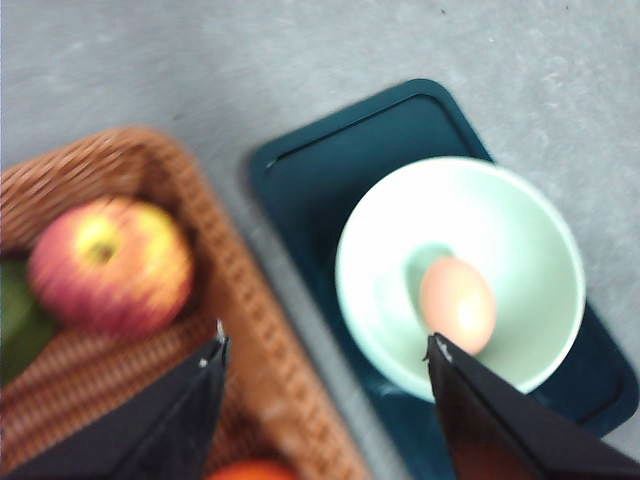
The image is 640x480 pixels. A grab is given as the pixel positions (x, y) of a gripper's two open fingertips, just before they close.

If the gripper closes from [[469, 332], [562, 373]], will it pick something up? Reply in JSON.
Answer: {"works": true}

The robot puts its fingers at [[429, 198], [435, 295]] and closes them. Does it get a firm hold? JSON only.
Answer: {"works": false, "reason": "too_narrow"}

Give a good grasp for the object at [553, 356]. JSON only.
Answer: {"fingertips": [[442, 248], [483, 156]]}

